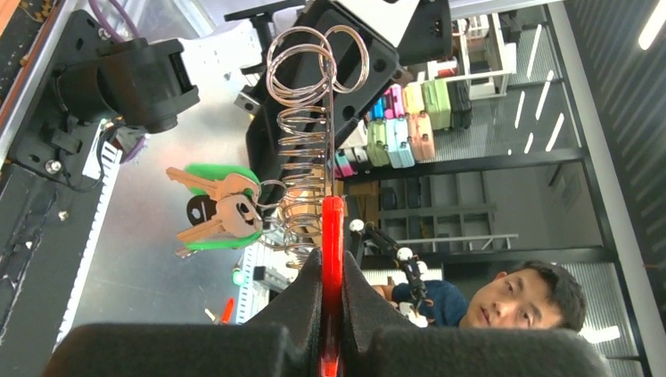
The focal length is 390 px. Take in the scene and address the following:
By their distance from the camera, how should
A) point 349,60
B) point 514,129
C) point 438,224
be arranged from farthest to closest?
1. point 438,224
2. point 514,129
3. point 349,60

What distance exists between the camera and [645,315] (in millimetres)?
3012

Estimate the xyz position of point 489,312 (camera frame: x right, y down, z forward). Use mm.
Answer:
(379, 301, 932)

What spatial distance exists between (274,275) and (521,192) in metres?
3.830

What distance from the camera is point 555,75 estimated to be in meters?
3.871

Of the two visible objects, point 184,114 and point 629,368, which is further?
point 629,368

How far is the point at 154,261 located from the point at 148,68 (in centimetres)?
27.9

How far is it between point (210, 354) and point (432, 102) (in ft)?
12.359

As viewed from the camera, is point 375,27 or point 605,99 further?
point 605,99

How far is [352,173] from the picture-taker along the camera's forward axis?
3902 mm

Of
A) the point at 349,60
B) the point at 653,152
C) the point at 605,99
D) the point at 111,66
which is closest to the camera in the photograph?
the point at 349,60

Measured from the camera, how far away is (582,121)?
11.455 ft

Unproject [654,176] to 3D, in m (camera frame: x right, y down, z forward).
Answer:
(2.452, -0.096, 2.891)

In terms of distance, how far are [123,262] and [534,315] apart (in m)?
0.840

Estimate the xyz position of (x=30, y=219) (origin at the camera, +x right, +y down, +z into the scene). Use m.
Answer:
(-0.292, 0.030, 0.367)

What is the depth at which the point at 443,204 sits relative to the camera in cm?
420.1

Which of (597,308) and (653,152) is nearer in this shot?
(653,152)

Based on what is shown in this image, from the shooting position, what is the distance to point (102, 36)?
453mm

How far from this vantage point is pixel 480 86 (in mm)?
3771

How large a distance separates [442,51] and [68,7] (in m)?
0.412

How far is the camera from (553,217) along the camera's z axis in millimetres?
3850

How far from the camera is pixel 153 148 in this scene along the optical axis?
1.760 ft

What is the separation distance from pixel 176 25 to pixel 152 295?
16.23 inches
